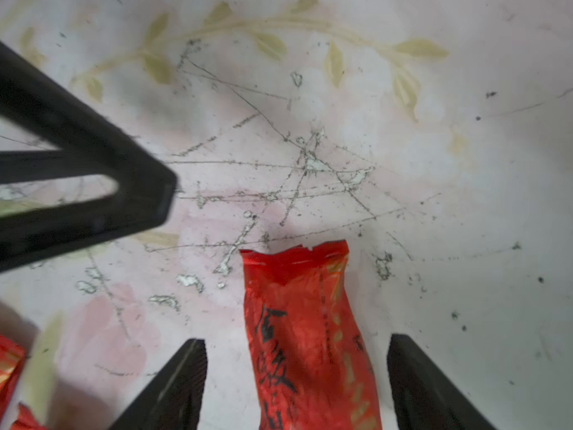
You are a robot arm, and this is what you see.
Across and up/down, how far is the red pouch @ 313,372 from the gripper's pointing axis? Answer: Go 7 mm right and 29 mm down.
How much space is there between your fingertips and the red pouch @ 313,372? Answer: About 32 mm straight-line.
